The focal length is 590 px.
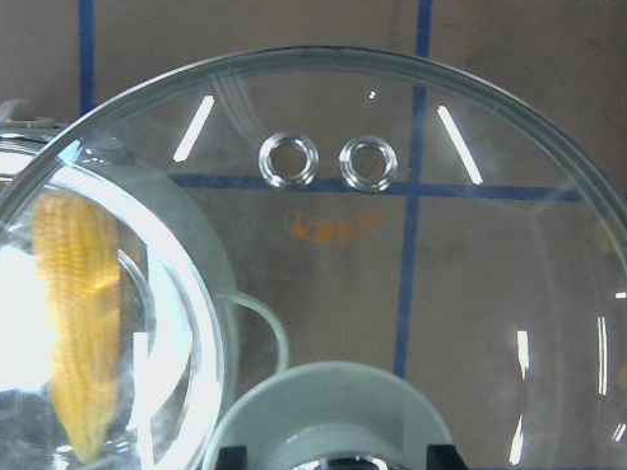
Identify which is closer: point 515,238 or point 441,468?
point 441,468

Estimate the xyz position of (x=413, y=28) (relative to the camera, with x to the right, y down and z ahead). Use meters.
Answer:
(0.074, -0.153, 0.444)

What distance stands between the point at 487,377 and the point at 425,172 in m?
0.158

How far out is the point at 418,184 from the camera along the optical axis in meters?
0.413

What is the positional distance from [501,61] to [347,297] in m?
0.213

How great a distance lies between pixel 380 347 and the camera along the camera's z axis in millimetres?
470

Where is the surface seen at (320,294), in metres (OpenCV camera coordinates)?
(0.005, 0.047, 0.456)

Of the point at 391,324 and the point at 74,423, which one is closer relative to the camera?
the point at 74,423

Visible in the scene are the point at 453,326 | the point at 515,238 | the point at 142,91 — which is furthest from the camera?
the point at 453,326

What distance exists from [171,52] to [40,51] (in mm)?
93

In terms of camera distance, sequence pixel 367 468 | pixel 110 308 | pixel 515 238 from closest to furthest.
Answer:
1. pixel 367 468
2. pixel 110 308
3. pixel 515 238

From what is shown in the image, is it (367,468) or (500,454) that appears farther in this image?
(500,454)

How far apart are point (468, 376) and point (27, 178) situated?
35.3 cm

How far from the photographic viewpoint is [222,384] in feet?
0.989

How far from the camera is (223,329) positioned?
0.298 m

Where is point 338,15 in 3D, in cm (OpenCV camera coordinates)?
(1.8, -16.0, 43.7)

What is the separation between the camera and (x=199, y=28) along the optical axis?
429mm

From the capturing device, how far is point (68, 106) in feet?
1.403

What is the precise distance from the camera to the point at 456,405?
436 mm

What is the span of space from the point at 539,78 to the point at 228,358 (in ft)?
1.060

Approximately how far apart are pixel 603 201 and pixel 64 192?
0.621 ft

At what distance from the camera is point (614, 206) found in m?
0.199

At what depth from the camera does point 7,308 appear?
217 mm
